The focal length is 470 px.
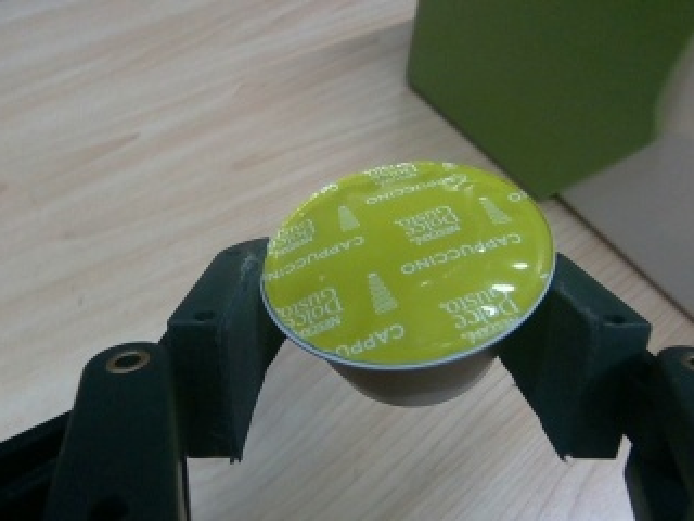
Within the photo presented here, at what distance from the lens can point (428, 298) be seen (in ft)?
0.248

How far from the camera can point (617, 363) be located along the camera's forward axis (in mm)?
71

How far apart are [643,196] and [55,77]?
1.120 feet

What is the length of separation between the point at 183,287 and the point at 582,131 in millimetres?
192

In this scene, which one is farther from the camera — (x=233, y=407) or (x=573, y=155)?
(x=573, y=155)

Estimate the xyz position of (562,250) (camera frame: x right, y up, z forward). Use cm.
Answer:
(10.7, 0.5, 23.4)

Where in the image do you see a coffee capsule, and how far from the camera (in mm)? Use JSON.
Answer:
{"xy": [408, 278], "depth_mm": 78}

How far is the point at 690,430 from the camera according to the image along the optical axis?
0.185 feet

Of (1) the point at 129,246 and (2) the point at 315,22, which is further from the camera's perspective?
(2) the point at 315,22

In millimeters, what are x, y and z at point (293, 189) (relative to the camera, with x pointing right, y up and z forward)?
(-28, 37, 249)

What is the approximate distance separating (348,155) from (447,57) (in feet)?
0.249

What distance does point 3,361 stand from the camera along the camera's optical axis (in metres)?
0.191

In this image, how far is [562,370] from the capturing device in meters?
0.078

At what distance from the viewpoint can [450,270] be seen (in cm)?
7.8

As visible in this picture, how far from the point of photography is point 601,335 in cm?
7.0

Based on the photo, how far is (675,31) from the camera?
0.160 meters

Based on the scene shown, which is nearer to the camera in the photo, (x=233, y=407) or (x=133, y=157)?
(x=233, y=407)

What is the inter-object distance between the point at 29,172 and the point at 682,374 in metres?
0.294
